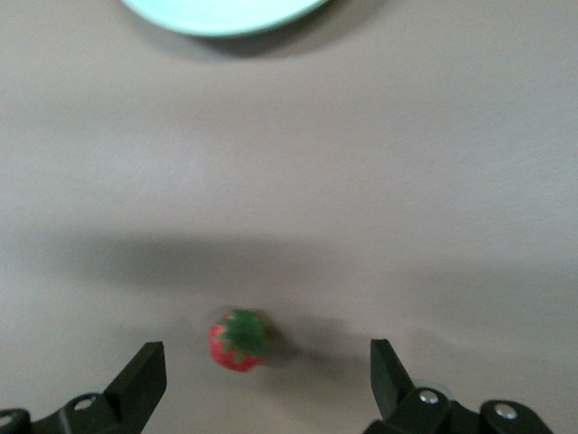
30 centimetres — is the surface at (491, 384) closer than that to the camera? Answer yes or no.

Yes

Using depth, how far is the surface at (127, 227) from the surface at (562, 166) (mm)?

248 millimetres

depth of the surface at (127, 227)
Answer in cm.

22.5 centimetres

